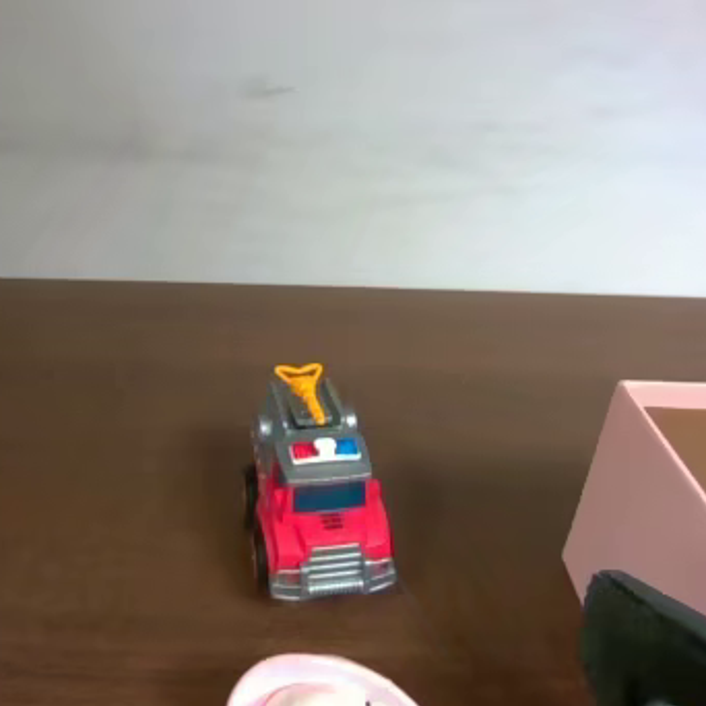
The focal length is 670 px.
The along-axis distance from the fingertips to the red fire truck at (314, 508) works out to 17 centimeters.
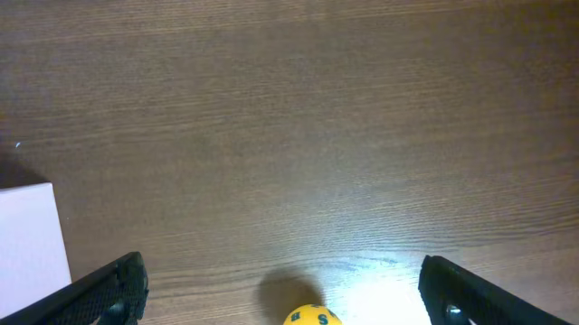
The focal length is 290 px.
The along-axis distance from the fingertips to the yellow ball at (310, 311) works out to 13 centimeters.
